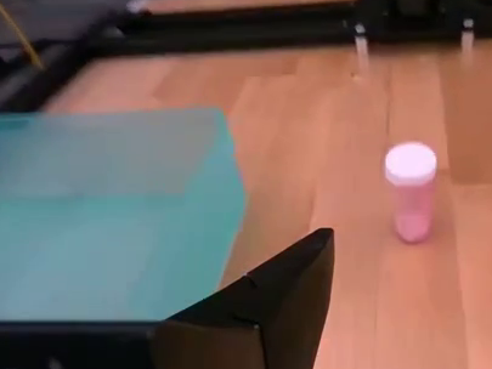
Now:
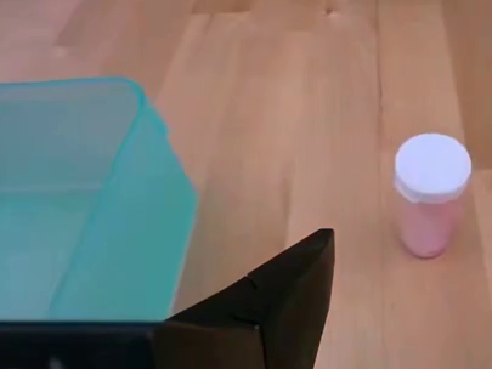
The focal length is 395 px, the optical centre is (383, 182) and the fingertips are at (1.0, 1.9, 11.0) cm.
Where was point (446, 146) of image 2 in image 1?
[421, 152]
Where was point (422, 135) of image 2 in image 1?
[405, 145]
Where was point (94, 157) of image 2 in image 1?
[179, 169]
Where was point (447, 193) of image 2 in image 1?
[419, 181]
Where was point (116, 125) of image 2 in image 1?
[200, 144]
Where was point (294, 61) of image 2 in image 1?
[325, 108]
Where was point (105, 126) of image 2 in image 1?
[192, 144]
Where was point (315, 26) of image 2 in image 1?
[342, 84]
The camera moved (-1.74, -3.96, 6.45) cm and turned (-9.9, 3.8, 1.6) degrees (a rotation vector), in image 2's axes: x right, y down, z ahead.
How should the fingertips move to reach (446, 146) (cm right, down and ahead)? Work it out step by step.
In image 1: (421, 152)
Lens distortion: small
With the camera's turn undone = (421, 152) rotated by (9.9, -3.8, -1.6) degrees = (393, 81)
Shift in y = 81 - 146 = -65 px
Pixels from centre = 81 - 182 = -101 px
Depth = (focal length * move down - pixels from centre * move ahead) / shift = (395 * (-3.96) - (-101) * 6.45) / (-65) = (-1564.2 - (-651.45)) / (-65) = -912.75 / (-65) = 14.0 cm
Right of the camera = (x - centre x) * depth / focal length = (446 - 383) * 14.0 / 395 = 2.2 cm
Down from the camera = (y - centre y) * depth / focal length = (146 - 182) * 14.0 / 395 = -1.3 cm
Offset = (right, down, depth) - fingertips = (2.2, -1.3, 14.0) - (1.0, 1.9, 11.0) = (1.2, -3.2, 3.0) cm
Between the fingers? no
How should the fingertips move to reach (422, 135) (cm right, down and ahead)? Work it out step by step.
In image 1: (405, 145)
Lens distortion: small
With the camera's turn undone = (405, 145) rotated by (9.9, -3.8, -1.6) degrees = (377, 74)
Shift in y = 74 - 135 = -61 px
Pixels from centre = 74 - 182 = -108 px
Depth = (focal length * move down - pixels from centre * move ahead) / shift = (395 * (-3.96) - (-108) * 6.45) / (-61) = (-1564.2 - (-696.6)) / (-61) = -867.6 / (-61) = 14.2 cm
Right of the camera = (x - centre x) * depth / focal length = (422 - 383) * 14.2 / 395 = 1.4 cm
Down from the camera = (y - centre y) * depth / focal length = (135 - 182) * 14.2 / 395 = -1.7 cm
Offset = (right, down, depth) - fingertips = (1.4, -1.7, 14.2) - (1.0, 1.9, 11.0) = (0.4, -3.6, 3.2) cm
Between the fingers? no
